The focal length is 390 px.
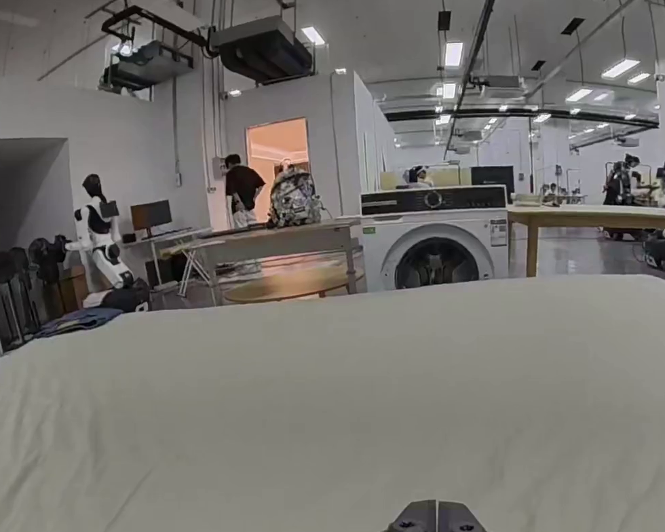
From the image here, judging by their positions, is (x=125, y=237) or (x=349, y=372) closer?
(x=349, y=372)

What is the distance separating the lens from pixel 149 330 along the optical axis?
1.001 m

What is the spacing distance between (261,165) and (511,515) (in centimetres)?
737.9

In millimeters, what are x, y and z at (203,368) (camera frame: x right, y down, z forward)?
(-244, 177, 680)

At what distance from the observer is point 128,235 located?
545.3 centimetres

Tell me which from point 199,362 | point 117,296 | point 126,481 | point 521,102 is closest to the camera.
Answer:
point 126,481

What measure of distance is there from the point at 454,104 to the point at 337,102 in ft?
10.558

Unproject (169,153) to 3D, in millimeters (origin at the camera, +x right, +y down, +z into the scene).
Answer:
(-2831, -1954, 6267)

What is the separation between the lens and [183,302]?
14.436 ft

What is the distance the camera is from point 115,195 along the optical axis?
206.74 inches

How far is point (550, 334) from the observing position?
588 mm

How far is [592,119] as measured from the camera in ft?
21.635

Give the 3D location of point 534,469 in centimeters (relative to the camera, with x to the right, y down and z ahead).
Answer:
(18.0, 18.7, 28.5)

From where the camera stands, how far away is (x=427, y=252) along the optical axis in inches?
60.95

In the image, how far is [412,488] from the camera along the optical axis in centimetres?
30.3

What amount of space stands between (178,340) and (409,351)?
56.0 cm

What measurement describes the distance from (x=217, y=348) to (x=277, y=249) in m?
1.037

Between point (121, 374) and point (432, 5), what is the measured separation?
357.23 inches

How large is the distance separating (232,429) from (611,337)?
61.3 centimetres

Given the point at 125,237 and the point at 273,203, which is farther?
the point at 125,237

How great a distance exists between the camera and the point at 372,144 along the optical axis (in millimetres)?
7647

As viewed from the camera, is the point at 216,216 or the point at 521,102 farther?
the point at 521,102

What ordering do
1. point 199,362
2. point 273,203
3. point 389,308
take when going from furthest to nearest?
point 273,203 > point 389,308 > point 199,362
